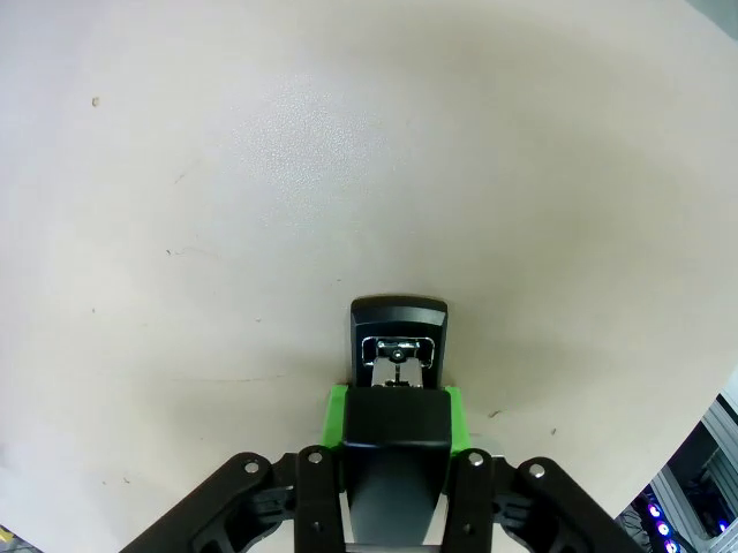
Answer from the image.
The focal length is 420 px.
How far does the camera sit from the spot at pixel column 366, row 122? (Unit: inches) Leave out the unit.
4.6

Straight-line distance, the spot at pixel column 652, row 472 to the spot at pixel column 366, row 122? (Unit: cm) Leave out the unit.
23.2

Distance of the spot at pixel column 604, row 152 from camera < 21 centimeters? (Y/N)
Y

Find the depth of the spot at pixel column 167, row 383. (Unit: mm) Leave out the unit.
165

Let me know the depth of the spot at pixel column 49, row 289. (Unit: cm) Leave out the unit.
15.0

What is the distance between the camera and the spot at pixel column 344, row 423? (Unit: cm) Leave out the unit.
10.8

